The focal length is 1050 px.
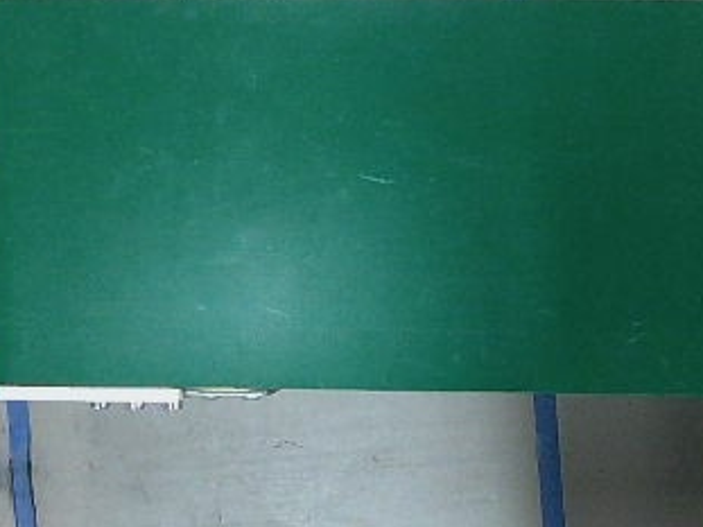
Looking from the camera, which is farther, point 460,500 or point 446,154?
point 460,500

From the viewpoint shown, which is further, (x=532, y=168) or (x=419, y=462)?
(x=419, y=462)

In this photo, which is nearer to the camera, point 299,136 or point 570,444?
point 299,136

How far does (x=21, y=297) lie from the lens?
1.379 ft

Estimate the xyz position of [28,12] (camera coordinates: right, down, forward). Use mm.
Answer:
(-122, -95, 418)

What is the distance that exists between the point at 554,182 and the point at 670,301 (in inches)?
2.49

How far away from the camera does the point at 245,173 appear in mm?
409

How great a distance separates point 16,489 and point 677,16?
0.356 meters

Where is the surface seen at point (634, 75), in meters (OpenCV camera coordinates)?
(0.107, -0.071, 0.391)

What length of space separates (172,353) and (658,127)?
0.205 m

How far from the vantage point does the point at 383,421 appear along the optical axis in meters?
0.472

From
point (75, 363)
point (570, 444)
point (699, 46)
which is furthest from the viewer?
point (570, 444)

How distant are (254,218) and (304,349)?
54 mm

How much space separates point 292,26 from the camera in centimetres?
40.6

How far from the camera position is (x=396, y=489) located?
472 mm

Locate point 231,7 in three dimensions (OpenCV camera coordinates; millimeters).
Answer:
(-45, -97, 409)

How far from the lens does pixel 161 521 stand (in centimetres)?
48.7

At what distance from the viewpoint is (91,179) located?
0.417 metres

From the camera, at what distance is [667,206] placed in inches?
15.31

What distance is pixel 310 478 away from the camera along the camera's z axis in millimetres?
477

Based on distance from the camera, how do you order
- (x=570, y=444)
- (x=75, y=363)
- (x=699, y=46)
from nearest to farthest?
(x=699, y=46), (x=75, y=363), (x=570, y=444)

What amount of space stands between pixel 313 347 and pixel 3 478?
0.606 ft

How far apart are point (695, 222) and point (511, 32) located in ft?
0.329
